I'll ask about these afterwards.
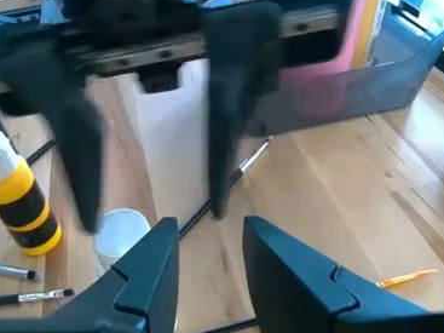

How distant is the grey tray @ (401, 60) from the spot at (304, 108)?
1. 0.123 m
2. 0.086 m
2.
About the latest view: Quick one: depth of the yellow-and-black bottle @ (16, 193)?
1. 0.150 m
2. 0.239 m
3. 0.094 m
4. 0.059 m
2.
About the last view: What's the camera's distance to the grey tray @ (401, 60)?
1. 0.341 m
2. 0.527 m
1.
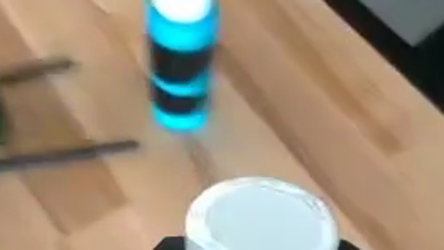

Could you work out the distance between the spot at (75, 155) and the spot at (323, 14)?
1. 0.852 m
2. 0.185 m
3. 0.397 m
2.
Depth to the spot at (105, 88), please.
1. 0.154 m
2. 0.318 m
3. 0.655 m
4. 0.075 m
2.
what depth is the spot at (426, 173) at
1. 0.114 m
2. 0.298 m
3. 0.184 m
2.
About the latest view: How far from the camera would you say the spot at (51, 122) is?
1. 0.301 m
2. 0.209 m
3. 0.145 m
1.
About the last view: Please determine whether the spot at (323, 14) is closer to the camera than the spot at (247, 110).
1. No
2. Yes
1.
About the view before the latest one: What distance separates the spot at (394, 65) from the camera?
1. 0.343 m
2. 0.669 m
1.
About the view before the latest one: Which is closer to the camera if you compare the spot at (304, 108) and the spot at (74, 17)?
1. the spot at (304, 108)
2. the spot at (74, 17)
2.
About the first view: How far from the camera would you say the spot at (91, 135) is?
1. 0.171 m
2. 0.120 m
1.
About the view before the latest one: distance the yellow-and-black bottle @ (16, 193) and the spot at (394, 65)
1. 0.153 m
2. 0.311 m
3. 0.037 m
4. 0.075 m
2.
